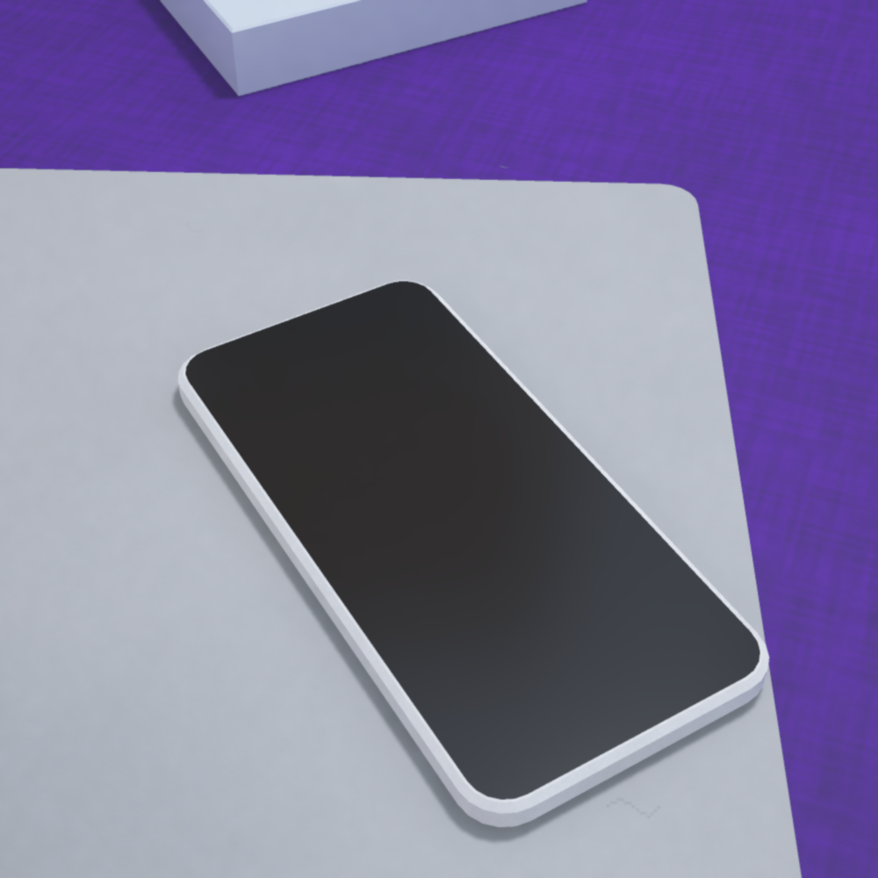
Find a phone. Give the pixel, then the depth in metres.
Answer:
(471, 550), 0.315 metres

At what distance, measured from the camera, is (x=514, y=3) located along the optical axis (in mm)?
493

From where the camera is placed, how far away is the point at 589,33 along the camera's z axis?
19.45 inches

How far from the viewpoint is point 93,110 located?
0.46m

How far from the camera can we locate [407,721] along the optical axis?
28.7 centimetres

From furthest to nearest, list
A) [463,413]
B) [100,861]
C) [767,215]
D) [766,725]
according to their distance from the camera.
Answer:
[767,215]
[463,413]
[766,725]
[100,861]

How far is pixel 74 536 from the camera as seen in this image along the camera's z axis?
329 millimetres

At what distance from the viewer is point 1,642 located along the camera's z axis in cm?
30.7

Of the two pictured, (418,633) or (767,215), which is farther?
(767,215)

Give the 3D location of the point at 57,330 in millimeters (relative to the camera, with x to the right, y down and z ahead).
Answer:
(-102, -29, 380)

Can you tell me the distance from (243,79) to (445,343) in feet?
0.48

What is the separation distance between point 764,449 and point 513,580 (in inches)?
3.18

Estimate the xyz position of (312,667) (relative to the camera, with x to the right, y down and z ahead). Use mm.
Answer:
(-27, 48, 302)

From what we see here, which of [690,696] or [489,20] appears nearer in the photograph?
[690,696]

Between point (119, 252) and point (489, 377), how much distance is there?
0.12 metres

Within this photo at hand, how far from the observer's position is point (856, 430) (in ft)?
1.16

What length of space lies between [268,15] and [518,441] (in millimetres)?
192

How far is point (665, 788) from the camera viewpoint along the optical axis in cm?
28.2
